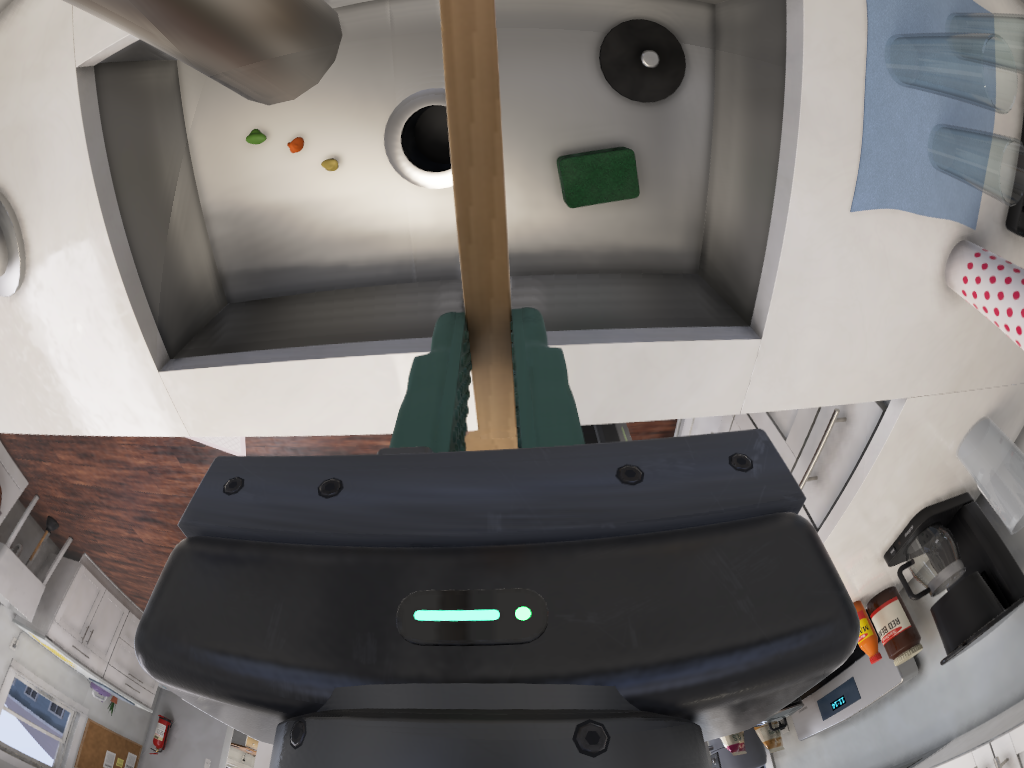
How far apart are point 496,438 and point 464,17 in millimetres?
149

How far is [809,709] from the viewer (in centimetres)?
120.8

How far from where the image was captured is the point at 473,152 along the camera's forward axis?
12.0cm

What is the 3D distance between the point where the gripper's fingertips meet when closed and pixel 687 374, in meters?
0.363

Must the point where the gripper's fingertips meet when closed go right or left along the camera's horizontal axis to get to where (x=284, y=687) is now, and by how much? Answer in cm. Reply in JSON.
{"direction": "left", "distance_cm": 2.1}

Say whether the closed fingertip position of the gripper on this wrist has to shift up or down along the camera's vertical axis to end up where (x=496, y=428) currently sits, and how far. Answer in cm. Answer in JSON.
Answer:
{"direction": "down", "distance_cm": 3.5}

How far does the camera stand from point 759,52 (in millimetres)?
341

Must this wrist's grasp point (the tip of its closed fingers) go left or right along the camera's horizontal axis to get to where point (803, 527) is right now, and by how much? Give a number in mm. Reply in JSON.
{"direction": "right", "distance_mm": 53}

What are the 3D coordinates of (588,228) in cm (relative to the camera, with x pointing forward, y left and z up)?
(57.4, -10.2, 20.7)

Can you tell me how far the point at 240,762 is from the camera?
4.148m

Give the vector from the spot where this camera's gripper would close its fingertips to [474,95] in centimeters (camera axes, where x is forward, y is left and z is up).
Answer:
(-5.2, 0.3, 6.4)

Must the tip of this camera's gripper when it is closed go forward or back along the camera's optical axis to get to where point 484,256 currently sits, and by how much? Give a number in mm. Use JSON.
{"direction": "back", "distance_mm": 24}

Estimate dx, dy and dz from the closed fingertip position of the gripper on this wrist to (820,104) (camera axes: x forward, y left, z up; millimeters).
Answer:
(134, -295, 243)

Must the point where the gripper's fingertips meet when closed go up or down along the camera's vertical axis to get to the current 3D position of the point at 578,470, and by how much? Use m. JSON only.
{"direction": "down", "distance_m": 0.032}

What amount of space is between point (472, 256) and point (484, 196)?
0.78 inches

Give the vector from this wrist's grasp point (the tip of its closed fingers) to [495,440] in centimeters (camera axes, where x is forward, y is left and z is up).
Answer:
(2.0, -0.1, -4.1)

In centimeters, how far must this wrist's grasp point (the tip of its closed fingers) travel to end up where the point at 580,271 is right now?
47.8

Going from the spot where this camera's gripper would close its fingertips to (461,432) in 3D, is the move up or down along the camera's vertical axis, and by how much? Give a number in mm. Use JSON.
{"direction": "down", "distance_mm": 31}

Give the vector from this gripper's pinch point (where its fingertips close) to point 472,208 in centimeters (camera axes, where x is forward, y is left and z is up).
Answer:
(-3.3, 0.4, 3.5)
